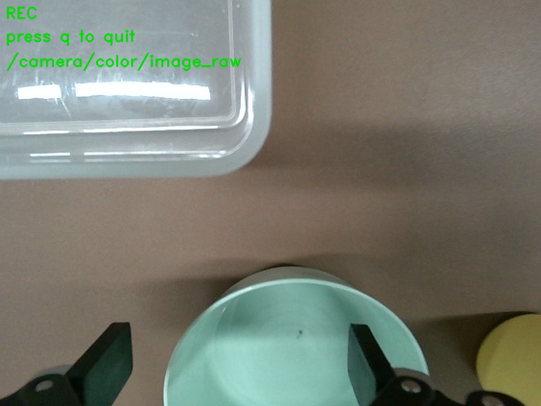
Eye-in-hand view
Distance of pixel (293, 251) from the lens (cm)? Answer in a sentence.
As far as I can tell, pixel (293, 251) is 19.4 cm from the camera.
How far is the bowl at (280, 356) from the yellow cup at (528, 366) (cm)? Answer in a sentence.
The bowl at (280, 356) and the yellow cup at (528, 366) sit about 11.6 cm from each other.
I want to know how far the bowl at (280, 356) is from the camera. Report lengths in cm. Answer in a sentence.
The distance between the camera and the bowl at (280, 356) comes out to 19.8 cm.
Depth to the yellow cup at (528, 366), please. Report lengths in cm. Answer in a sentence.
The camera sees the yellow cup at (528, 366) at a depth of 17.1 cm.
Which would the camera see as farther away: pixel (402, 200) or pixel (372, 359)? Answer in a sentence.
When pixel (402, 200) and pixel (372, 359) are compared by camera distance, the farther is pixel (402, 200).
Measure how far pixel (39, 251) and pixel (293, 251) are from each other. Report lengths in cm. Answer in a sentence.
From pixel (39, 251) to pixel (293, 251) it is 13.3 cm.
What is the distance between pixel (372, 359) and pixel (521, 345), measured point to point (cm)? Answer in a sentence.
The direct distance between pixel (372, 359) and pixel (521, 345) works out to 10.9 cm.
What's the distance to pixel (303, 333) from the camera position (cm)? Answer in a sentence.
Pixel (303, 333) appears at a camera distance of 19.6 cm.
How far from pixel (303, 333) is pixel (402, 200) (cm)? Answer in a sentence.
The distance of pixel (402, 200) from pixel (303, 333) is about 8.6 cm.
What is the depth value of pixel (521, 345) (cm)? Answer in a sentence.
The camera is separated from pixel (521, 345) by 18.1 cm.
